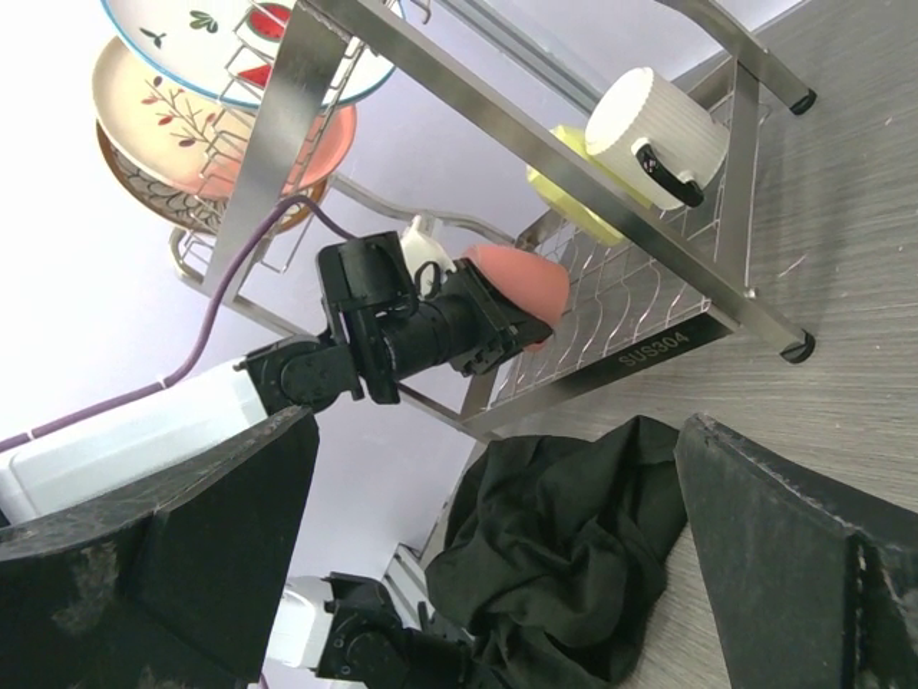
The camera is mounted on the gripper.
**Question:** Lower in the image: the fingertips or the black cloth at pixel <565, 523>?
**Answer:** the black cloth at pixel <565, 523>

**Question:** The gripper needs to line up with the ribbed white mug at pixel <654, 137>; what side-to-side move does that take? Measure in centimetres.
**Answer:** right 12.5 cm

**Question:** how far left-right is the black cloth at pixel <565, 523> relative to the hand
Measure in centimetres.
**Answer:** right 4.9 cm

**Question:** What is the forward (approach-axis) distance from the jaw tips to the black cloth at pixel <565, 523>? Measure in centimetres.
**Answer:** approx. 12.3 cm

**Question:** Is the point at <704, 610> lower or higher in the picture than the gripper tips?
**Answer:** lower

